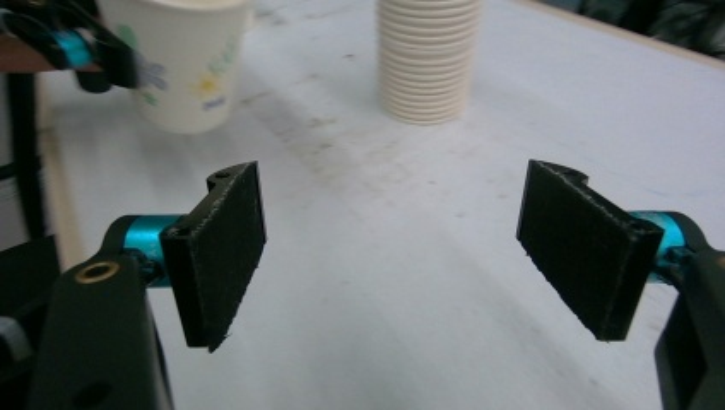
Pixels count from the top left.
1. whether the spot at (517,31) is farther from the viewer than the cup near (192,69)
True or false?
True.
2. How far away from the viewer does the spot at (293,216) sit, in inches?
9.0 in.
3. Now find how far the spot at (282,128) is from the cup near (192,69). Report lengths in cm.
11.3 cm.
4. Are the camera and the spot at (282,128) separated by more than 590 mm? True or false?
False.
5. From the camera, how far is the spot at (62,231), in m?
0.226 m.
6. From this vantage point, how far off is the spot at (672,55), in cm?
35.2 cm.
